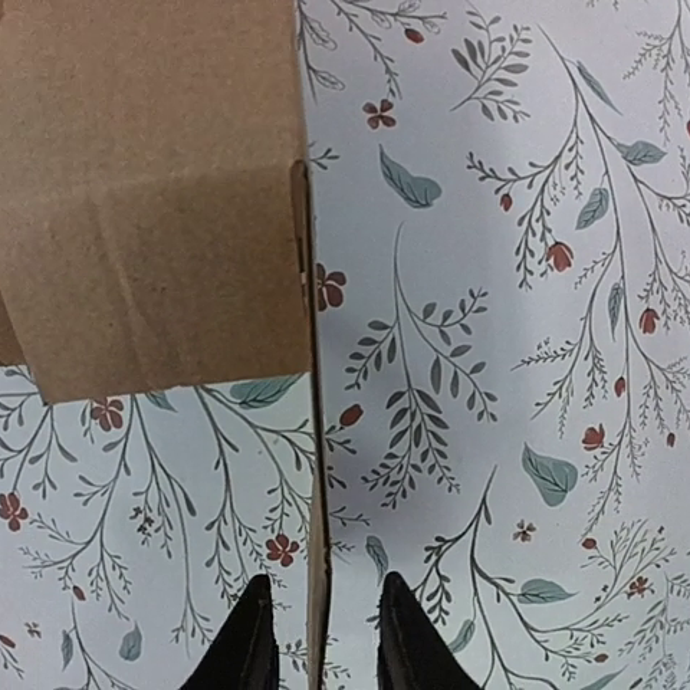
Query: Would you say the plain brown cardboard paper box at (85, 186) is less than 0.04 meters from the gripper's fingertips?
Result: no
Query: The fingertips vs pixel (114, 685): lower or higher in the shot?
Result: higher
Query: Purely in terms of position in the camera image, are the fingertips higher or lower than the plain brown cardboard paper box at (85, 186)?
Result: lower
